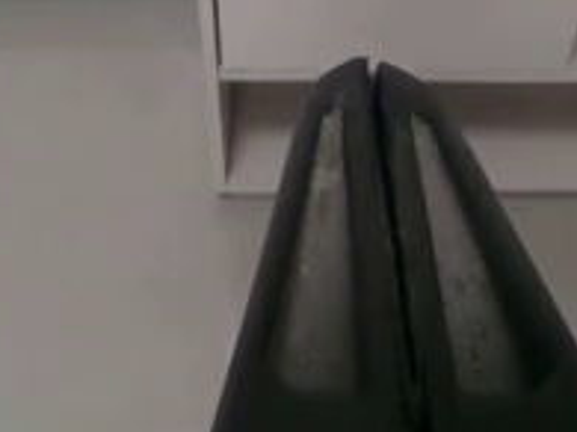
Question: Say the depth of the spot at (338, 16). Round it.
Answer: 26 inches

Question: Say the depth of the spot at (196, 371). Round it.
Answer: 29 inches

Question: Say the depth of the spot at (137, 359). Round it.
Answer: 29 inches

Question: Say the depth of the spot at (232, 87). Round it.
Answer: 32 inches

